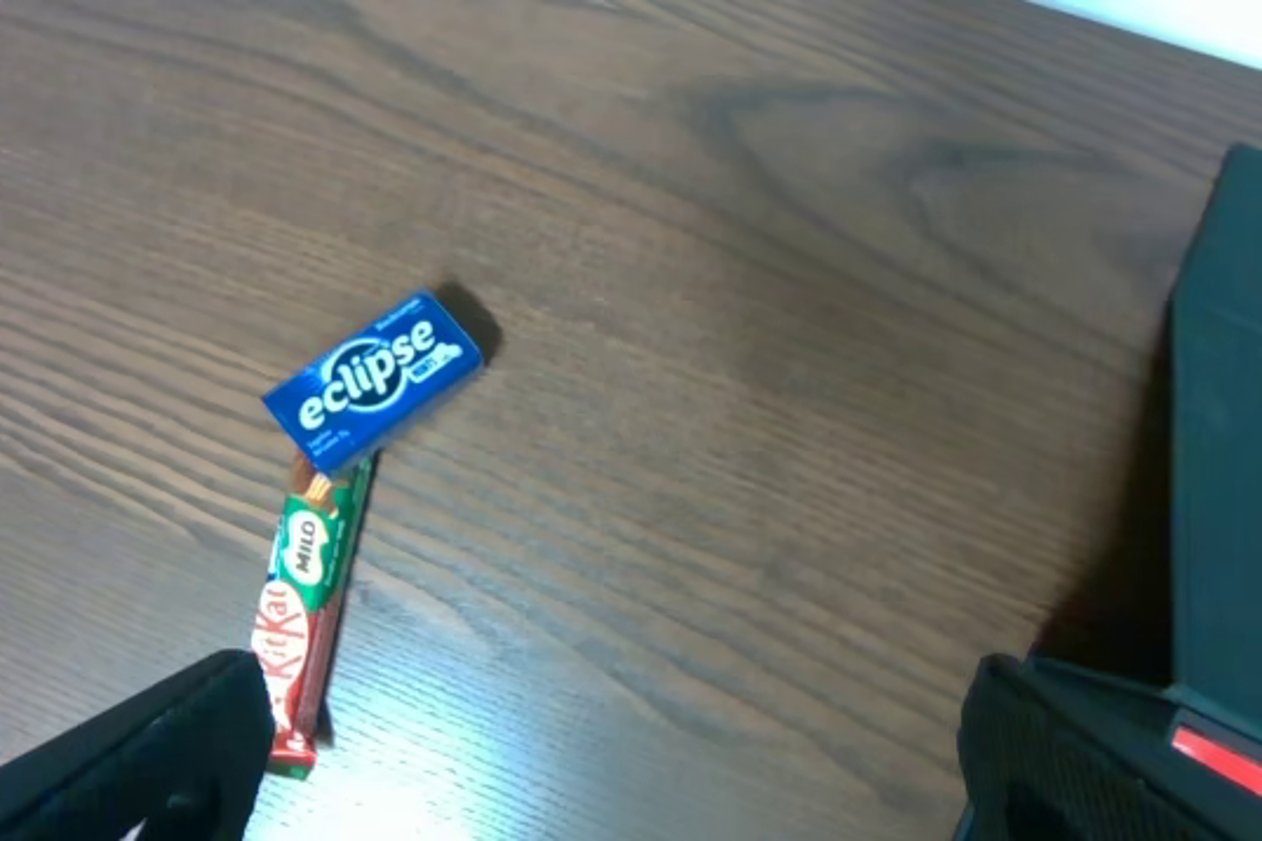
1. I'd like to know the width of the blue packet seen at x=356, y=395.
Somewhere near 3.9 centimetres.
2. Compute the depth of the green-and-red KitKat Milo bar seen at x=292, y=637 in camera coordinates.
It's roughly 29.3 centimetres from the lens.
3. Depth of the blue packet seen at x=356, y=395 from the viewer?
Looks like 29.1 centimetres.
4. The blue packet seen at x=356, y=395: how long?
7.6 centimetres, roughly.
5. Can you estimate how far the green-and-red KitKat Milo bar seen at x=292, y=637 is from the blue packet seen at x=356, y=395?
9.6 centimetres or so.
